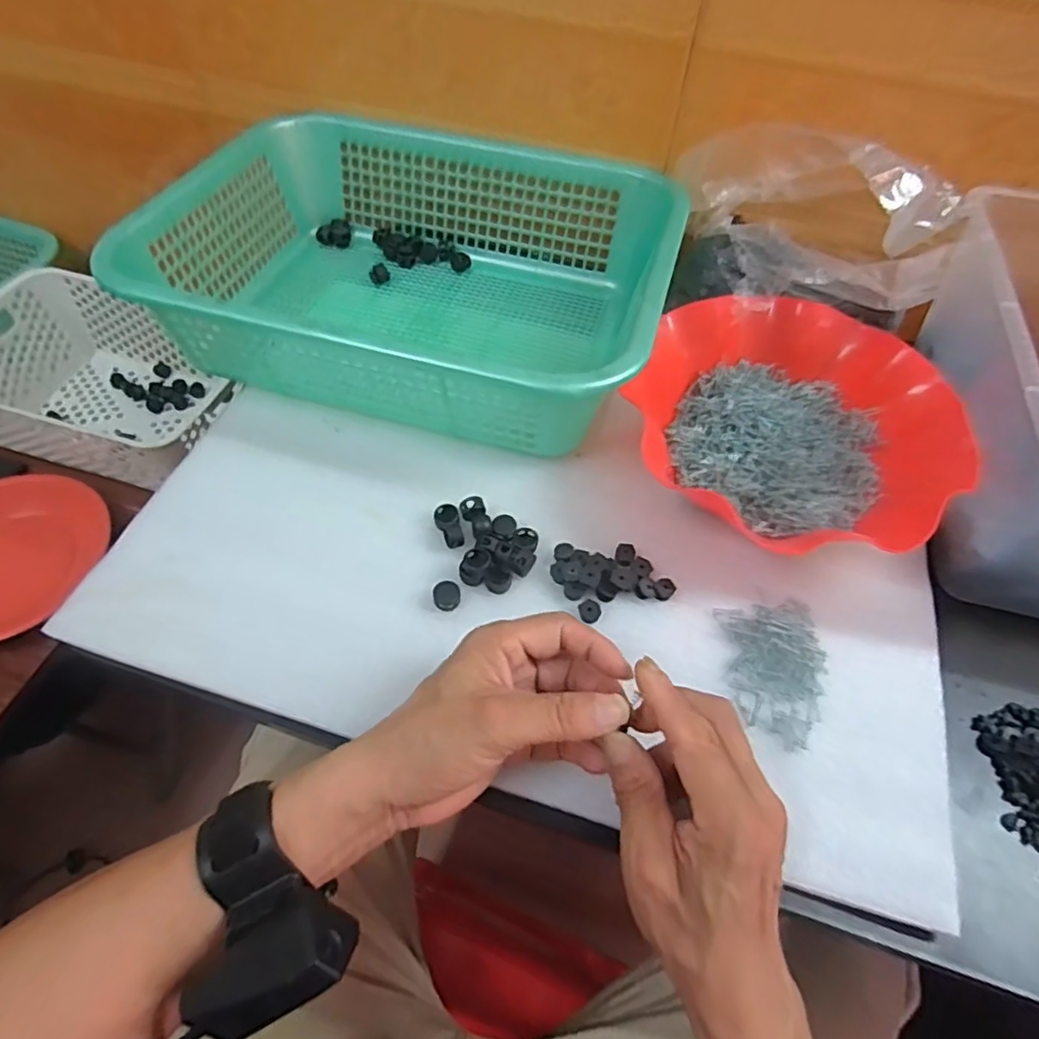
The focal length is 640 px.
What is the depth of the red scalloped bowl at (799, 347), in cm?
44.8
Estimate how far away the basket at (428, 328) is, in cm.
52.1
